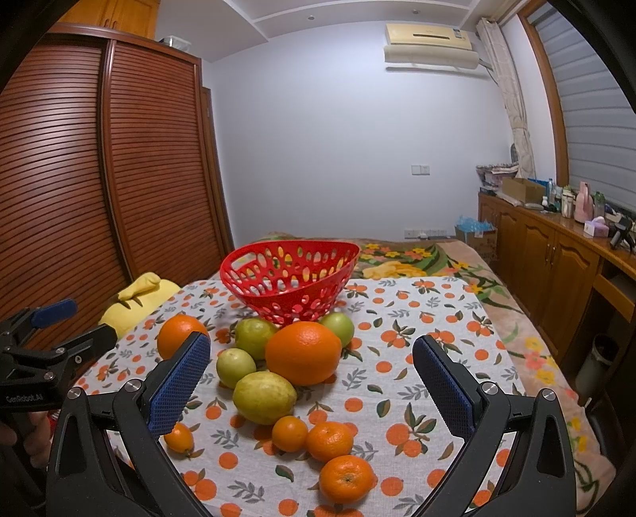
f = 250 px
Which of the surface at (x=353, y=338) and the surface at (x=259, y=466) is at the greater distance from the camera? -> Measured from the camera, the farther of the surface at (x=353, y=338) and the surface at (x=259, y=466) is the surface at (x=353, y=338).
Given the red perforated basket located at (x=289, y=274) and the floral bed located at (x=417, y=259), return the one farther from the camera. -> Between the red perforated basket located at (x=289, y=274) and the floral bed located at (x=417, y=259), the more distant from the lens is the floral bed.
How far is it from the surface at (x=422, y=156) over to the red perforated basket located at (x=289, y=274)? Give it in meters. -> The surface at (x=422, y=156) and the red perforated basket located at (x=289, y=274) are 1.962 m apart.
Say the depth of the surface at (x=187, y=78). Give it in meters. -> The surface at (x=187, y=78) is at a depth of 1.014 m.
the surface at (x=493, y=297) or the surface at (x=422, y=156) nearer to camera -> Measured from the camera, the closer of the surface at (x=493, y=297) and the surface at (x=422, y=156) is the surface at (x=493, y=297).
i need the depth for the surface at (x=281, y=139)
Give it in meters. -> The camera is separated from the surface at (x=281, y=139) by 2.096 m.
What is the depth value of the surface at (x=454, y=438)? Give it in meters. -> The photo places the surface at (x=454, y=438) at a depth of 0.165 m.
